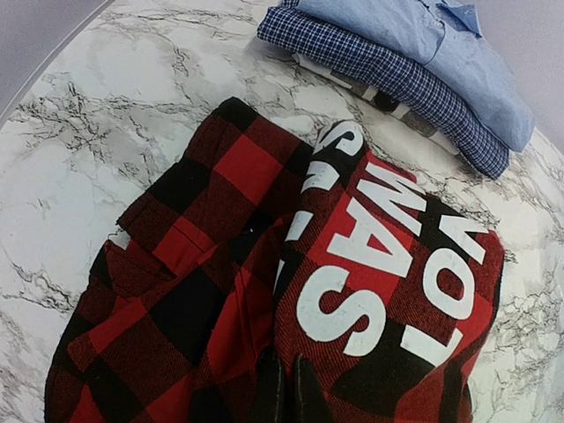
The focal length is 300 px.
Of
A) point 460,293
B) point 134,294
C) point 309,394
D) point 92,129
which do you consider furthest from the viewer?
point 92,129

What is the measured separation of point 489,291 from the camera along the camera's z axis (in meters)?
0.131

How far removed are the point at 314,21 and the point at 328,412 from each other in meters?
0.268

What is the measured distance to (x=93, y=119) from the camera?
194 mm

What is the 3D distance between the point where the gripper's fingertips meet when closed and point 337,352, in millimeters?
18

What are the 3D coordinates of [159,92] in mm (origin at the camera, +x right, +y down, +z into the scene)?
(-107, -104, 217)

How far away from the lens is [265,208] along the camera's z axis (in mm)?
206

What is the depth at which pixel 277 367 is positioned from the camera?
0.082 m

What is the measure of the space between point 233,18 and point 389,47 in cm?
17.1

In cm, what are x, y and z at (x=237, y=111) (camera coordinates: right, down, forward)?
(-3.9, -8.1, 21.7)

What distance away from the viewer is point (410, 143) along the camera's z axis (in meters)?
0.279

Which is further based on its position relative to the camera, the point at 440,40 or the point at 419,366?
the point at 440,40

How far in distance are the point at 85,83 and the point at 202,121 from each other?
0.119 metres

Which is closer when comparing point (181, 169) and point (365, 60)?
point (181, 169)

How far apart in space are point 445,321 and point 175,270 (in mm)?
153

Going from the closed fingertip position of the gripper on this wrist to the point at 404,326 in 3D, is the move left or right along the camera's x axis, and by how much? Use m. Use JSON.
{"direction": "right", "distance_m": 0.046}

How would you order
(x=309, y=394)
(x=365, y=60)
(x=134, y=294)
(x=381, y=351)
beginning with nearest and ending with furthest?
(x=309, y=394)
(x=381, y=351)
(x=134, y=294)
(x=365, y=60)

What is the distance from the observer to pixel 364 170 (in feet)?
0.469

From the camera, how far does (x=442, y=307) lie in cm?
11.6

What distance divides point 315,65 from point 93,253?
0.796ft

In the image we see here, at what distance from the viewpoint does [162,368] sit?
0.125 m

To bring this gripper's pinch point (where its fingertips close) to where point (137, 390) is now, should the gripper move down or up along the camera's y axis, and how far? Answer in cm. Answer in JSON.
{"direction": "down", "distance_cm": 3.5}

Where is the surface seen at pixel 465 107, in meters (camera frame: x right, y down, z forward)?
(0.171, -0.106, 0.238)

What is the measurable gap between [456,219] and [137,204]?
7.66 inches

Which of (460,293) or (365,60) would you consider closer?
(460,293)

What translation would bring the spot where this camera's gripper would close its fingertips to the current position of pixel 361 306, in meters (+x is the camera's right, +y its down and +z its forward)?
(0.027, -0.020, 0.012)

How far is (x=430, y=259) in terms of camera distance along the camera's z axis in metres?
0.124
